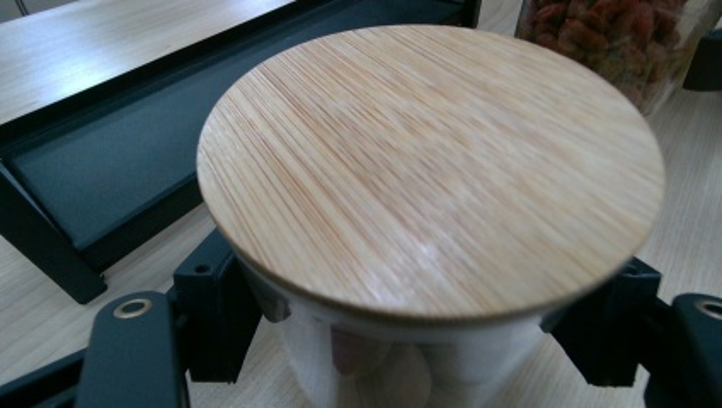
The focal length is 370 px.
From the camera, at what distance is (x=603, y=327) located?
7.0cm

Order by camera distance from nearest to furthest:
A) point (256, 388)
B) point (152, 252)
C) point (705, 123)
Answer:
point (256, 388) < point (152, 252) < point (705, 123)

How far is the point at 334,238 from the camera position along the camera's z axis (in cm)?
5.3

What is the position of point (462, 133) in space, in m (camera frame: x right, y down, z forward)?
(0.019, -0.013, 0.069)

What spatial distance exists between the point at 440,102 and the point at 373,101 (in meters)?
0.014

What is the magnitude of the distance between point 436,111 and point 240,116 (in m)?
0.039

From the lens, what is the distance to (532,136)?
2.62 inches

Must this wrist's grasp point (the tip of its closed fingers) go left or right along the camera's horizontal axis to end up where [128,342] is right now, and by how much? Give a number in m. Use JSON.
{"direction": "left", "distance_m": 0.045}

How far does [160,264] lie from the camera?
180 mm

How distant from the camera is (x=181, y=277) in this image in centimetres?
6.9

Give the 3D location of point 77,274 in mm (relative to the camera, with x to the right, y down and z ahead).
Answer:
(-124, 31, 160)

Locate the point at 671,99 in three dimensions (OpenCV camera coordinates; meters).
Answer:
(0.235, -0.080, 0.277)

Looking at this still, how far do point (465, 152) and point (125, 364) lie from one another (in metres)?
0.063

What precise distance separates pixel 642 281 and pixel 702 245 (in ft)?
0.529

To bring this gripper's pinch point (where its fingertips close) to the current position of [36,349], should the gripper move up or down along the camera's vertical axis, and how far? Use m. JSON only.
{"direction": "down", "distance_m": 0.052}

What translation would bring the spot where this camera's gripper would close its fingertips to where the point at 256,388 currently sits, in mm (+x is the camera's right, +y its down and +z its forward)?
(-49, 62, 26)

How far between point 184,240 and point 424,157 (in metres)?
0.164

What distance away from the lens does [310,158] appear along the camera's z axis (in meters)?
0.065

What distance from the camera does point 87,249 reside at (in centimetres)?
16.6

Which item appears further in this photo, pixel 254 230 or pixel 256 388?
pixel 256 388

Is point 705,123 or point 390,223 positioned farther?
point 705,123

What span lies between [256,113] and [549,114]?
0.185 ft

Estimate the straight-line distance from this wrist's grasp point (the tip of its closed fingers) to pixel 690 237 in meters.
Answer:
0.172

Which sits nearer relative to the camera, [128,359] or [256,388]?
[128,359]

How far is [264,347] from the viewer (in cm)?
14.9

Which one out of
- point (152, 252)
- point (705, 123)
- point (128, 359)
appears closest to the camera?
point (128, 359)

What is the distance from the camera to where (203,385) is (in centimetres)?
13.0
